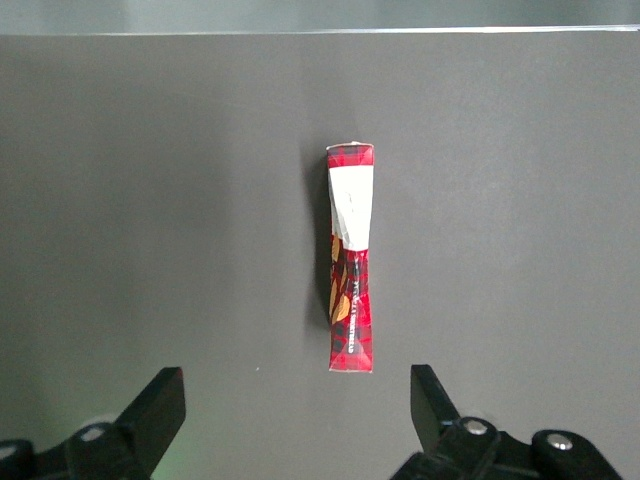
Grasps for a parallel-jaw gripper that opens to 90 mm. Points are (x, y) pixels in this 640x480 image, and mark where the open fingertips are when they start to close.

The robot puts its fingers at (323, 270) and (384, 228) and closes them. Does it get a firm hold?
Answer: Yes

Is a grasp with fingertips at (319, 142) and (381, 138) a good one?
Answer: No

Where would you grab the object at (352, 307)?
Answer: [[327, 259], [377, 259]]

